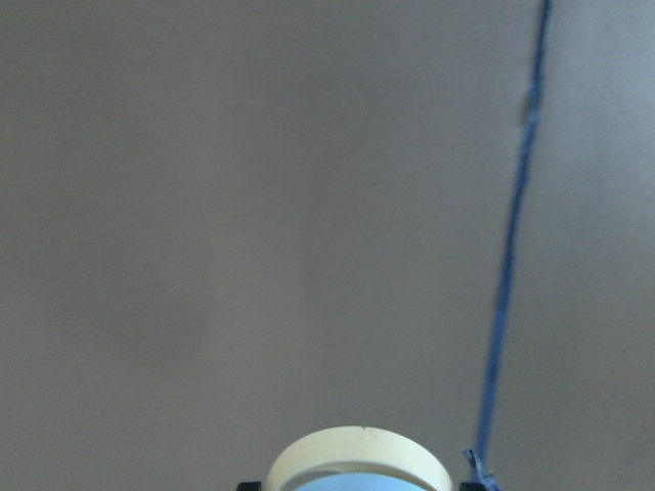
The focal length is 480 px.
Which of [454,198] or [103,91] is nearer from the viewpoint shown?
[103,91]

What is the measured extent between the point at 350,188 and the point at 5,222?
0.520ft

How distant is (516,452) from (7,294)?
0.317m

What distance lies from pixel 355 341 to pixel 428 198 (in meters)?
0.089

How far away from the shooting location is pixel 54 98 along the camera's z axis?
0.201 metres

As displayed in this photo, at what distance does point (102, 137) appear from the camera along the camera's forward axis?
0.209 m

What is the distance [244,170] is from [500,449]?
0.249 metres

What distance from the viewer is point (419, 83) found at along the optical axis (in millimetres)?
248

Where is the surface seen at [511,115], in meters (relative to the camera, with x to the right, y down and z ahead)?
(0.104, -0.075, 0.269)

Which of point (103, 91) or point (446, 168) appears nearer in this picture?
point (103, 91)

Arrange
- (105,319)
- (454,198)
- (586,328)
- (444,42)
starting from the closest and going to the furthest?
1. (105,319)
2. (444,42)
3. (454,198)
4. (586,328)

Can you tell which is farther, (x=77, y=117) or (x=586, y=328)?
(x=586, y=328)

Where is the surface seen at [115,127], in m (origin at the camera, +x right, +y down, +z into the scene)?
(-0.094, -0.053, 0.209)

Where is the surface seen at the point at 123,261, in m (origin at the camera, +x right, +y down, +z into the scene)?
(-0.095, 0.006, 0.222)

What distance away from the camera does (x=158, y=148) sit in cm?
21.7

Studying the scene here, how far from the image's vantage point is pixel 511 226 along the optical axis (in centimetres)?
28.5

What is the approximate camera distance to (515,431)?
31.9cm

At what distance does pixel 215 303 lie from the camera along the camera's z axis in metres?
0.239

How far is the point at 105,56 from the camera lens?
0.663 feet

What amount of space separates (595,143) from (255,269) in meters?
0.220

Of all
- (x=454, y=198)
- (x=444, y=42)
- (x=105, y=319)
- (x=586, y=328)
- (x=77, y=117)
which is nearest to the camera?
(x=77, y=117)

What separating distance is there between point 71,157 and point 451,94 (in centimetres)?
18.9

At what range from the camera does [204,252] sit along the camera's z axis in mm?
232
